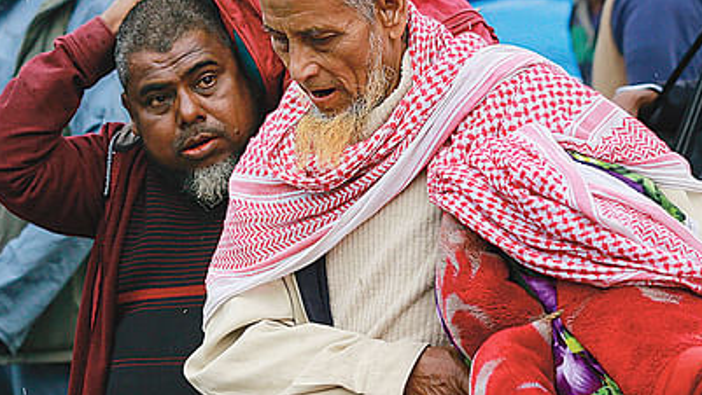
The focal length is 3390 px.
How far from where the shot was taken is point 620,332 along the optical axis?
15.9ft

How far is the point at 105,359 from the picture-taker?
21.4 ft

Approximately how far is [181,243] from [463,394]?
1.54m

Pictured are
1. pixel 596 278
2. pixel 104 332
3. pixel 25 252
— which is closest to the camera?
pixel 596 278

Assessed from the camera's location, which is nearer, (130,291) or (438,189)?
(438,189)

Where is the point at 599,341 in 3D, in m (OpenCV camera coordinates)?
(0.36, 0.21, 4.88)

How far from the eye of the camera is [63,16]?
882cm

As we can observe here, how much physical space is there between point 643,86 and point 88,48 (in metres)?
1.93

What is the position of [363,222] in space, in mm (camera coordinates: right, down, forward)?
(20, 41, 5507)

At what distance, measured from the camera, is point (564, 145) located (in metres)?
5.31

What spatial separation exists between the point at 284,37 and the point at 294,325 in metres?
0.47

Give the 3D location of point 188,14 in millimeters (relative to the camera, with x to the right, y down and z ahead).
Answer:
(-320, -360, 6692)

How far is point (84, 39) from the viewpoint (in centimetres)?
716

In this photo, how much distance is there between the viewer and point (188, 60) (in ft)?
21.7

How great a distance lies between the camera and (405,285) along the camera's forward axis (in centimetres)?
548

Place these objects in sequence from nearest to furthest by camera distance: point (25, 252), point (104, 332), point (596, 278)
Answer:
point (596, 278), point (104, 332), point (25, 252)

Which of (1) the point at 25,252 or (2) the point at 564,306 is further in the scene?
(1) the point at 25,252

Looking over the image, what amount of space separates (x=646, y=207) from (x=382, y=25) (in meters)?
0.62

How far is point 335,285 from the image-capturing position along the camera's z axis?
5.58 m

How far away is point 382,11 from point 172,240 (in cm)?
128

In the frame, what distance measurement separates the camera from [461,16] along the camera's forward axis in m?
6.36

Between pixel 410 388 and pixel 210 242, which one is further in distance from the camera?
pixel 210 242

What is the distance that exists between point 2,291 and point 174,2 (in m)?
1.66
